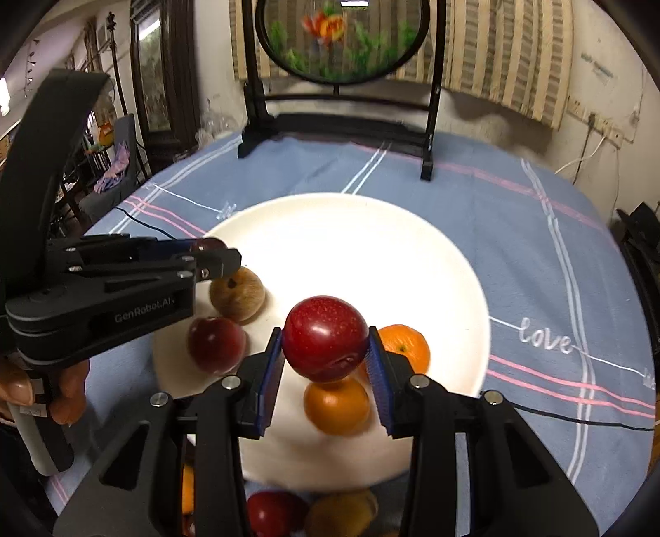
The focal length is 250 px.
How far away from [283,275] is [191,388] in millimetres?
125

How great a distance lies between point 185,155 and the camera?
3.800ft

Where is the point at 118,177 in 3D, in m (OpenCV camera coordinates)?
(-1.538, -0.684, 1.310)

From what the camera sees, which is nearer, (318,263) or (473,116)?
(318,263)

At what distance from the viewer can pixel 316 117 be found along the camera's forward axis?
417 millimetres

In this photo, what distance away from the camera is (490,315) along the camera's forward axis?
7.46 inches

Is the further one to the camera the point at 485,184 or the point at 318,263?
the point at 485,184

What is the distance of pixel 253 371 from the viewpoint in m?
0.083

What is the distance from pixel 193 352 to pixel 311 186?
25.6 centimetres

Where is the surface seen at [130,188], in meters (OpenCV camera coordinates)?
(-1.438, -0.589, 1.376)

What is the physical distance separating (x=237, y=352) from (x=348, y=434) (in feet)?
0.292

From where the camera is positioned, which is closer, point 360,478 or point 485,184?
point 360,478

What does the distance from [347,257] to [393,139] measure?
28.4cm

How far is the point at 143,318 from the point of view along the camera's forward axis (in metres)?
0.082

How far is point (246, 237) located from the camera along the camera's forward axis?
0.242 metres

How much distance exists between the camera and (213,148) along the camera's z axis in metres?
0.453

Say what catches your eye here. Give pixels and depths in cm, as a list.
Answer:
- red apple (325, 337): 9.8 cm

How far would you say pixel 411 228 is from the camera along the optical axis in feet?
0.743
